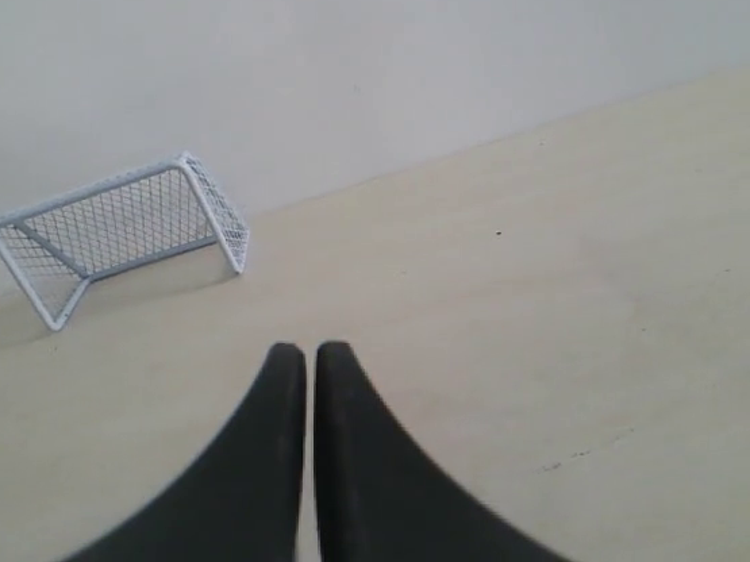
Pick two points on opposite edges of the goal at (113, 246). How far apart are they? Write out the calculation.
Real size: about 21.8 cm
Opposite edges: (16, 280), (231, 206)
Size in pixels = sqrt((231 - 16)^2 + (280 - 206)^2) = 227 px
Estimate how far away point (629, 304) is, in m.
0.427
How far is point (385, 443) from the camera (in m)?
0.083
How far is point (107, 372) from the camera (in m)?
0.571
